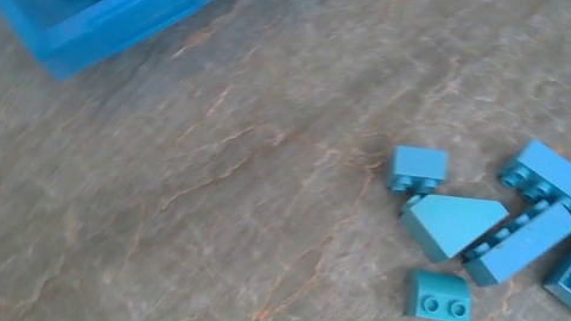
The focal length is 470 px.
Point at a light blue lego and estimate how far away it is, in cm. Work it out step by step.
Location: (443, 222)
Edge pixels: (438, 195), (473, 241)
Size in pixels = √((473 - 438)² + (241 - 195)²) = 58 px
Actual size ≈ 3.4 cm
Depth = focal length · actual size / size in pixels = 470 · 3.4 / 58 = 27.6 cm
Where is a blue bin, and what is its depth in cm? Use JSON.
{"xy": [71, 30], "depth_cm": 29.0}
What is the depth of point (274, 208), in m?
0.320
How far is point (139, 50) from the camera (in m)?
0.349
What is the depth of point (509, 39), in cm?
34.6
